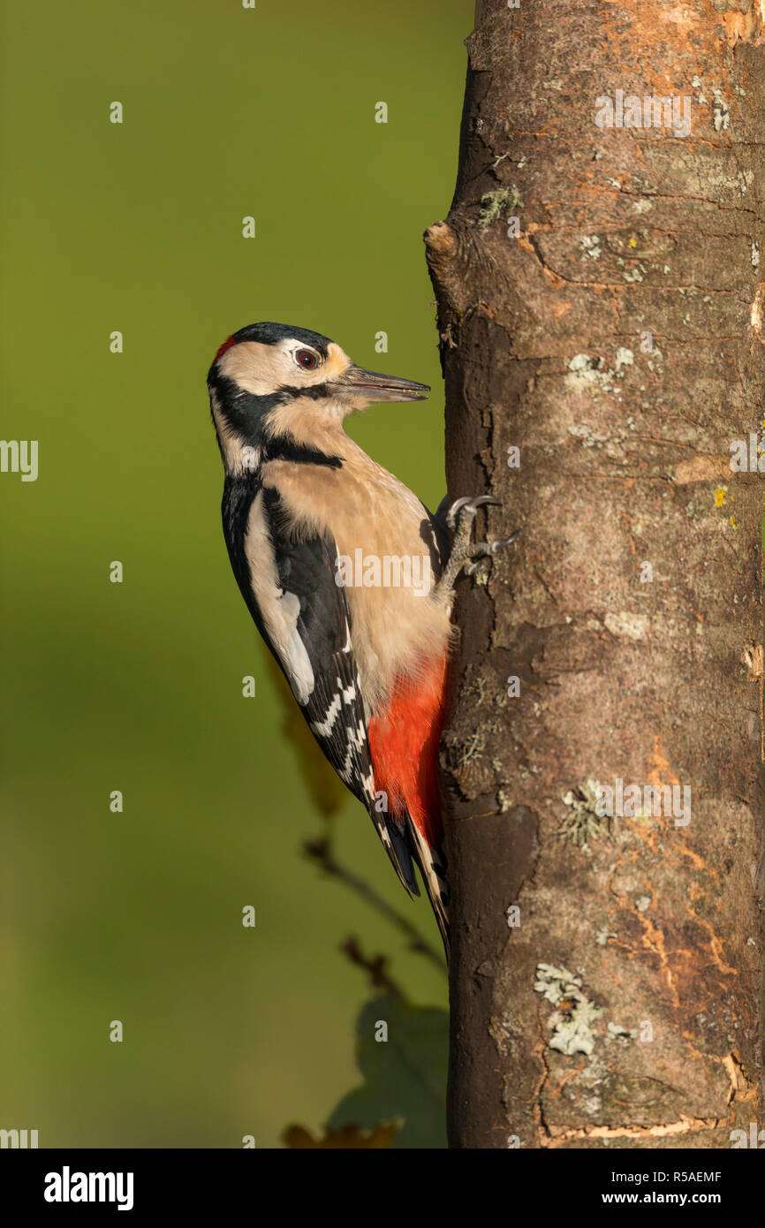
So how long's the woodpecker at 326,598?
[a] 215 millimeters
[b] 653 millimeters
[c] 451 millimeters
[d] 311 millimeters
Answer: a
